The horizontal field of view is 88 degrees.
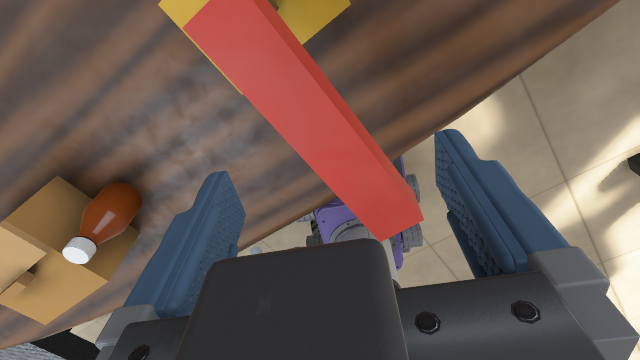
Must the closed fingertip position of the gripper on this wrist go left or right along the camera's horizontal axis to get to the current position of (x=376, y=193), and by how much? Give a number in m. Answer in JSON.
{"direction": "right", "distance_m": 0.040}

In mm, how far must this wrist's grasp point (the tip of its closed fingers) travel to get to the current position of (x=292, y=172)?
282

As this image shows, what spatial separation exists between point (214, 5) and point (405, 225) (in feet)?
0.713

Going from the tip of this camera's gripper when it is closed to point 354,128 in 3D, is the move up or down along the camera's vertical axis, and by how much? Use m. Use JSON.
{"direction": "up", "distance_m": 0.036}

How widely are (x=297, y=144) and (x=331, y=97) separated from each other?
0.137ft

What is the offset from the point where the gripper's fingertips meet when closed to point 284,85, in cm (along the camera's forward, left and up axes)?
(6.2, 2.9, 6.1)

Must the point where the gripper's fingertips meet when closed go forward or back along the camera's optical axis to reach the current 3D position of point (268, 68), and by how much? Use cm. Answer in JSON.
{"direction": "forward", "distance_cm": 5.6}

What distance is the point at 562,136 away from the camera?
1221 millimetres

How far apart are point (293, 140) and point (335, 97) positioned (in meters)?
0.044

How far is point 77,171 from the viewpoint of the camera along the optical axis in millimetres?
439

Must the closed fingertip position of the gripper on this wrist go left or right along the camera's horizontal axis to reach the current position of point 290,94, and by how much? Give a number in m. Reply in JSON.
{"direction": "left", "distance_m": 0.026}

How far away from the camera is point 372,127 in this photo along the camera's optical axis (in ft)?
1.312

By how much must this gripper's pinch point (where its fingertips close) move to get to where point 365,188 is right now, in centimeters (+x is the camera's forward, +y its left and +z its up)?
(10.8, -3.1, -0.9)

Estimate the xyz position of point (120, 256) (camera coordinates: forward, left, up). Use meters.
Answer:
(0.456, 0.273, -0.105)

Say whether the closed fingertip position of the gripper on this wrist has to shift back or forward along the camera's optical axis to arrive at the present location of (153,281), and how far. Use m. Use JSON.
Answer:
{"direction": "back", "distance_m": 0.055}

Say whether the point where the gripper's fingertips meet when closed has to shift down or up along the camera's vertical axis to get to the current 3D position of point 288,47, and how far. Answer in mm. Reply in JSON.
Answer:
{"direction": "up", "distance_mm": 80}

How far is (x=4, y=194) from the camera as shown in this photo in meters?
0.462

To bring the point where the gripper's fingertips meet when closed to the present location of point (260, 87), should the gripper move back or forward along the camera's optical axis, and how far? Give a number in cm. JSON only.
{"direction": "forward", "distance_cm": 6.3}

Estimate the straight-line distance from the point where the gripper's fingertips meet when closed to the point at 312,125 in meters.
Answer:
0.087

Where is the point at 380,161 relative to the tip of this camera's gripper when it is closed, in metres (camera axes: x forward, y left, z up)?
(0.101, -0.041, 0.013)
